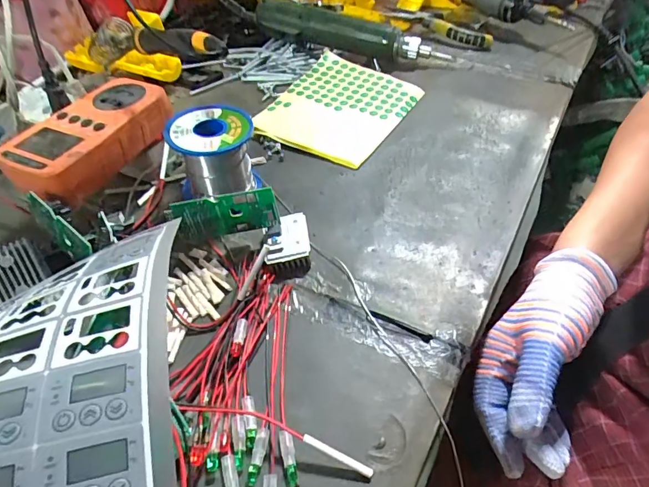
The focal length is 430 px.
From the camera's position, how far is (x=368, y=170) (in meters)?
0.39

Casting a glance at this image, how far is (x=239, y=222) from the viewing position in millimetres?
326

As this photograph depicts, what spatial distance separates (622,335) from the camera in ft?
0.97

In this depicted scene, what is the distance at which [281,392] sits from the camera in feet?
0.85

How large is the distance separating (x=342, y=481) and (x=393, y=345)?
8.4 cm

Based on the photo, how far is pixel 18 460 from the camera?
0.19m

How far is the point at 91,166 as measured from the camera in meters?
0.34

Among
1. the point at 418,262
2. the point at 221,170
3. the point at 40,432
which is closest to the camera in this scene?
the point at 40,432

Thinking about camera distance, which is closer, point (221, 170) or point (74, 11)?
point (221, 170)

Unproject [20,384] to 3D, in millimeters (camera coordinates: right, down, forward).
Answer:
(-136, 63, 205)

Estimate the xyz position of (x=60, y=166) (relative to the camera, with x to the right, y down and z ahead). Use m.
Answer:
(-0.186, -0.054, 0.321)

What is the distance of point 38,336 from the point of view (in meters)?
0.22

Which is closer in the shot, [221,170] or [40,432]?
[40,432]

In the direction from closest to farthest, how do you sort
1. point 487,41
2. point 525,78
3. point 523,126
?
point 523,126, point 525,78, point 487,41

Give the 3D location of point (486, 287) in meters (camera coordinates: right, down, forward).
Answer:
(0.114, 0.031, 0.294)

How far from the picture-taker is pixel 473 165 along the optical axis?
385 mm

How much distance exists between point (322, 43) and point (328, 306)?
387mm

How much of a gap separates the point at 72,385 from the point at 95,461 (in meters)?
0.04

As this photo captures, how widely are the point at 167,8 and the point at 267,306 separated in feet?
1.81

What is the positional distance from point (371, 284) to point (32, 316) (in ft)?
0.65

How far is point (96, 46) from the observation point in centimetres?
51.7

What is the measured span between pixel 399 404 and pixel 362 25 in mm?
467
